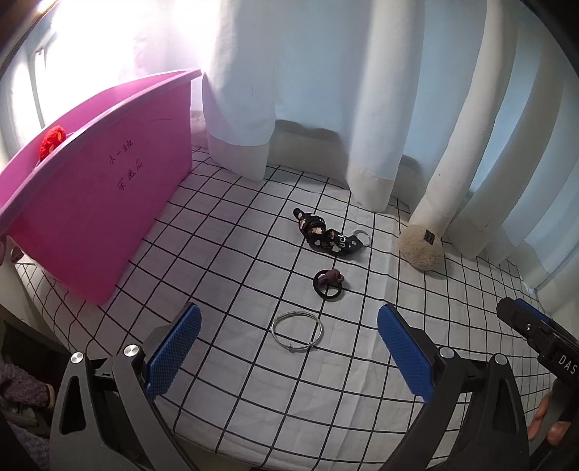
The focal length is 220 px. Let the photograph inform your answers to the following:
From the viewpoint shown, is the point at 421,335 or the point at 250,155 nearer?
the point at 421,335

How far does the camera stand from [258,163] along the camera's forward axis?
1.157ft

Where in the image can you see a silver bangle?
[298,330]

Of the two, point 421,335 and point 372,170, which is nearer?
point 421,335

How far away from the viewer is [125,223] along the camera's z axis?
21.9cm

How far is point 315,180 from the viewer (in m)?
0.391

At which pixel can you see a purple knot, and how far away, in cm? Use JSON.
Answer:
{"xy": [331, 279], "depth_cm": 25.5}

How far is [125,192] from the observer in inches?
7.98

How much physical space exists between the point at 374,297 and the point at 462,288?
179mm

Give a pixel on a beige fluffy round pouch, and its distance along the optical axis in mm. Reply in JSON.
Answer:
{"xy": [422, 248], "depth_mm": 273}

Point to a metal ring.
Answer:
(278, 336)

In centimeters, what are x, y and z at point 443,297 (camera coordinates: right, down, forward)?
(22.7, 8.2, 26.7)

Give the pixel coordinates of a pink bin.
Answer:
[98,188]

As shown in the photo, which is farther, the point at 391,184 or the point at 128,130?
the point at 391,184

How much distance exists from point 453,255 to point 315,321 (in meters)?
0.287

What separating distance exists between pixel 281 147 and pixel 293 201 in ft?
0.402

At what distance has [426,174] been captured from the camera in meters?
0.334

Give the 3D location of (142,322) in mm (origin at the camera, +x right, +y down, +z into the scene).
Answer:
(-169, 91, 203)

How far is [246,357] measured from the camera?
202 mm

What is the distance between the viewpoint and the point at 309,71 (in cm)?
27.6

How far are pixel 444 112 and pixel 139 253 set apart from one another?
0.500 meters

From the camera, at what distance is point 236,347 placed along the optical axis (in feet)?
0.678
